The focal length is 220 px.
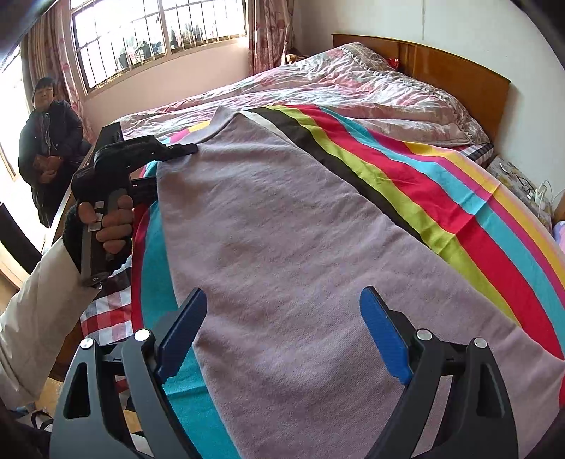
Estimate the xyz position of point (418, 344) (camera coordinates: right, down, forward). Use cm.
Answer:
(5.1, 4.2, 6.3)

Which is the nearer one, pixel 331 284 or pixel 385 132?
pixel 331 284

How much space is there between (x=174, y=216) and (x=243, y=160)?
0.11 meters

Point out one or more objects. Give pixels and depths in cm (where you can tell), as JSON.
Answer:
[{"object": "mauve pants", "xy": [283, 254], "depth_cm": 18.6}, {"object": "wooden headboard", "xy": [459, 78]}, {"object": "dark coat", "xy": [46, 141]}, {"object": "pink quilted bedspread", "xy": [353, 81], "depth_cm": 107.4}, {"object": "bedside table", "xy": [519, 184]}, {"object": "striped blanket", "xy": [441, 191], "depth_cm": 24.3}]

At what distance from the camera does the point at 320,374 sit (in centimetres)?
11.1

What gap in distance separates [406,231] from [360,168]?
0.361ft

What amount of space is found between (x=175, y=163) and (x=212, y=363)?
0.26 metres

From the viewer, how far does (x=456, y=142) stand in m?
0.72

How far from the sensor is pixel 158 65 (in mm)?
1214

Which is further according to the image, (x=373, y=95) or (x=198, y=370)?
(x=373, y=95)

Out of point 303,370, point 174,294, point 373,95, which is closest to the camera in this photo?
point 303,370

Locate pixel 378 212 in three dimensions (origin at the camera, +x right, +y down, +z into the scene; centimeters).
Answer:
(9.2, -2.1, 19.8)

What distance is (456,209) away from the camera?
21.9cm

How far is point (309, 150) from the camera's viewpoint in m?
0.29

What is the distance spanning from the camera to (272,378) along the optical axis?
0.12 meters

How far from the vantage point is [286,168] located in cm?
23.9

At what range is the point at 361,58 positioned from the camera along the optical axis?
3.466ft

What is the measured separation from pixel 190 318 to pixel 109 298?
466mm
